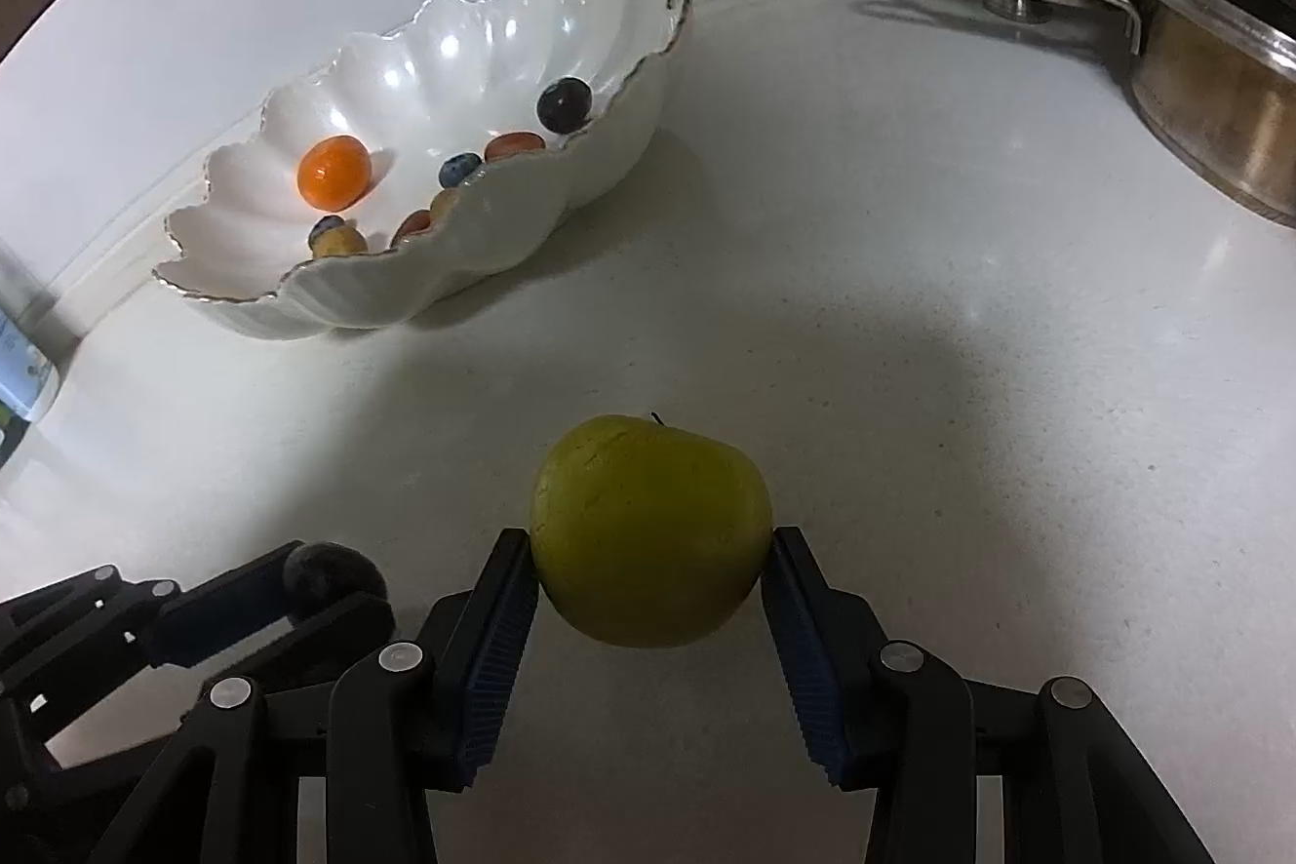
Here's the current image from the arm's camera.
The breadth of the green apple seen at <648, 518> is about 4.4 centimeters.
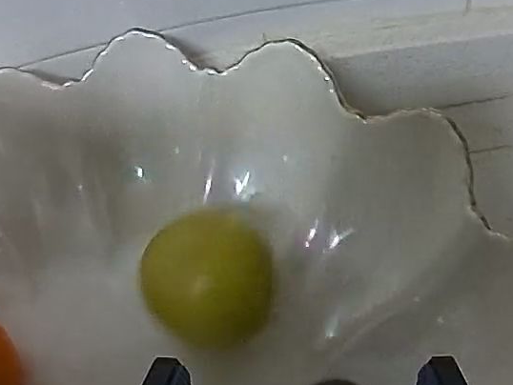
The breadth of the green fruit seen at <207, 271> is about 5.0 centimeters.
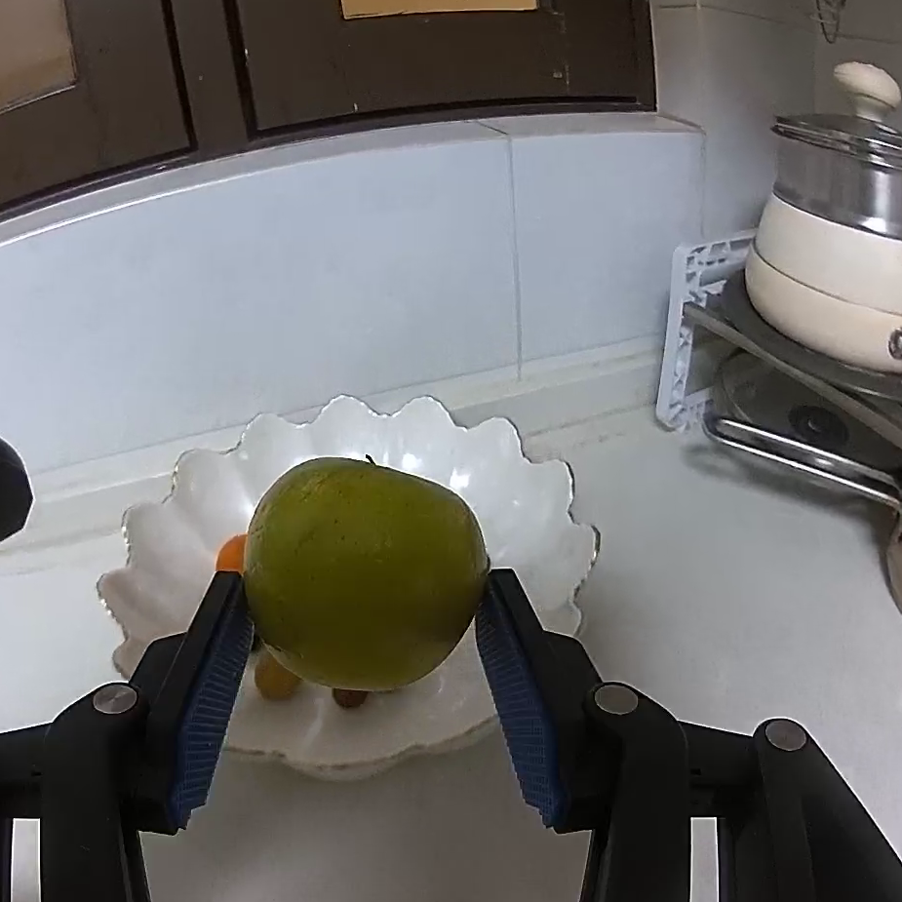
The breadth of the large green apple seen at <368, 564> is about 4.4 centimeters.
